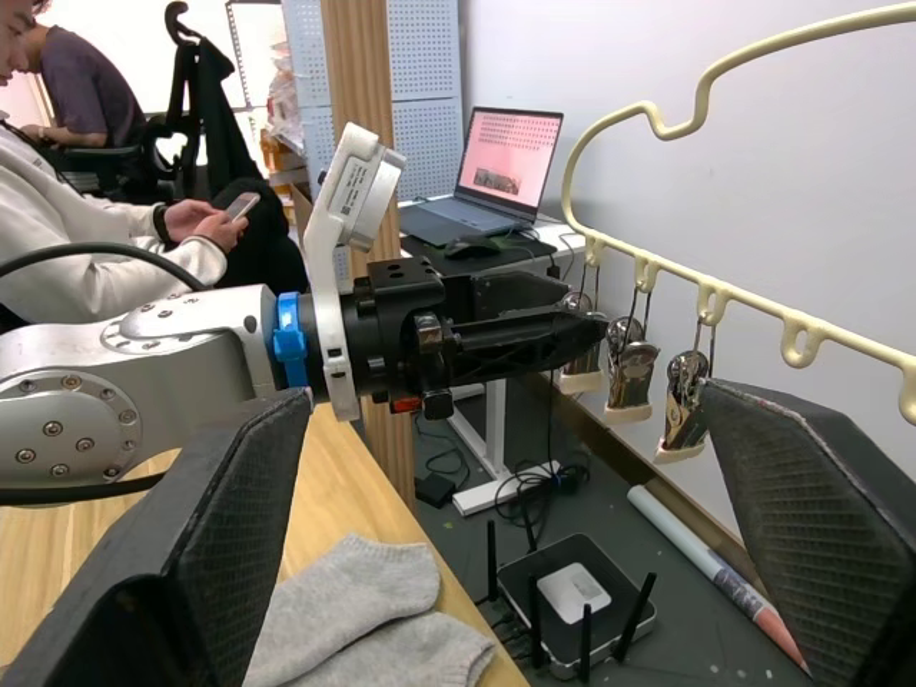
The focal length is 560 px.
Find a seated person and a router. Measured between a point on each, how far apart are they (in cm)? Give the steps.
Seated person: pixel (86, 215), depth: about 81.3 cm
Router: pixel (571, 594), depth: about 101.4 cm
Offset in the image plane: about 99.6 cm
Depth offset = 101.4 - 81.3 = 20.1 cm
Distance = sqrt(offset in the image plane^2 + depth offset^2) = sqrt(99.6^2 + 20.1^2) = 101.6 cm
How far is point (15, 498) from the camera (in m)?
0.188
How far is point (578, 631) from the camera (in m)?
0.957
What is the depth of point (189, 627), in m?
0.060
